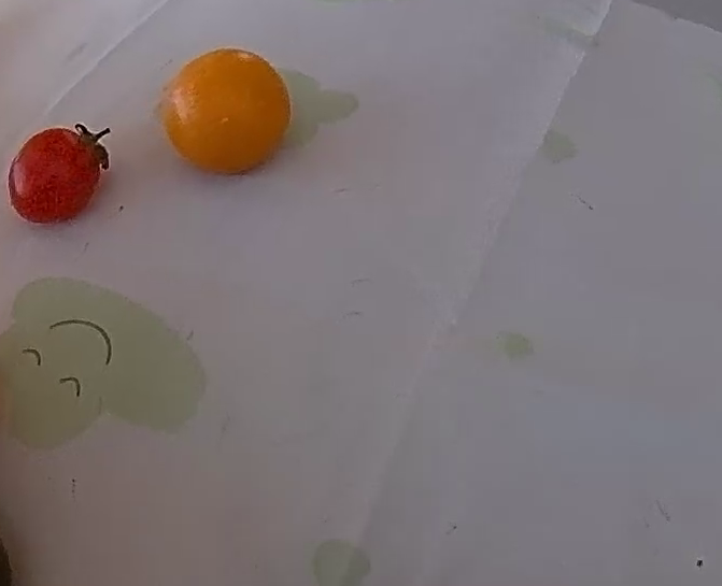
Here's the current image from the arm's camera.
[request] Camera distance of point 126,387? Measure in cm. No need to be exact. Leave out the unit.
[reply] 15
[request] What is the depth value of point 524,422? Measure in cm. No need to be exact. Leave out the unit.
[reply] 13
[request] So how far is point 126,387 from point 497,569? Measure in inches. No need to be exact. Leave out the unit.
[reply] 4
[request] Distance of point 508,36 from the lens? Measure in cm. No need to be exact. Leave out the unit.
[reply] 22
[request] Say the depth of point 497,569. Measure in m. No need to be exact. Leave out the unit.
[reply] 0.12
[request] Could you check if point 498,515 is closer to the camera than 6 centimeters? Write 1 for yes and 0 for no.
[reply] 0
